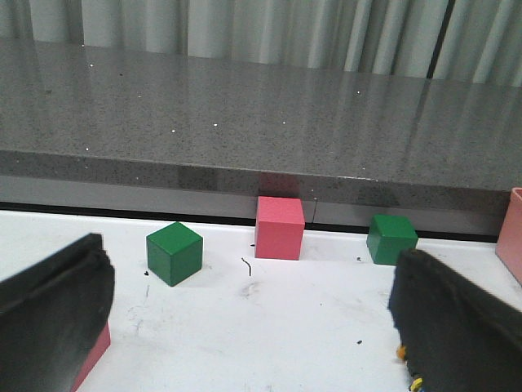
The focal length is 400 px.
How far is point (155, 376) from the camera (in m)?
0.371
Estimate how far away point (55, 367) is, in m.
0.079
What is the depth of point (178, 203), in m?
0.575
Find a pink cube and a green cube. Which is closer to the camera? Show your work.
Pink cube: at (280, 220), depth ≈ 50.3 cm
Green cube: at (174, 248), depth ≈ 45.5 cm
Comparison: 45.5 < 50.3
Answer: green cube
